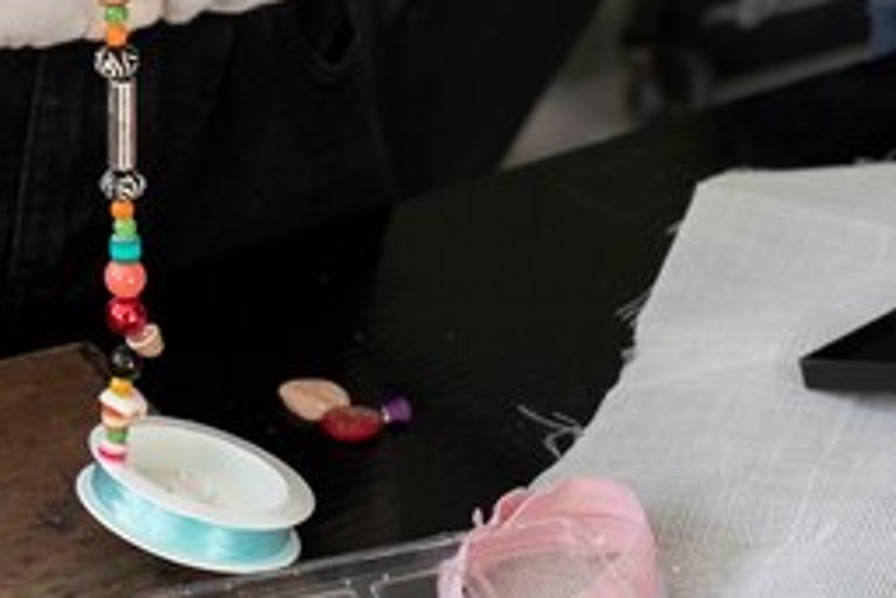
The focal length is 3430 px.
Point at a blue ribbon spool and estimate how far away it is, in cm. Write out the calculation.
Pixel: (197, 498)
Edge pixels: (85, 470), (302, 519)
Size in pixels = sqrt((302 - 85)^2 + (519 - 470)^2) = 222 px
True size: about 6.5 cm
Distance from the camera = focal length * true size / size in pixels = 3430 * 6.5 / 222 = 100.4 cm
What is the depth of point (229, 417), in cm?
106.9
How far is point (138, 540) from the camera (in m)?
0.988
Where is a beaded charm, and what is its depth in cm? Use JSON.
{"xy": [124, 173], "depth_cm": 102.0}
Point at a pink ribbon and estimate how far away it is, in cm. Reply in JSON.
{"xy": [572, 540], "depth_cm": 99.4}
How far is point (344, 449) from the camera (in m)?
1.057
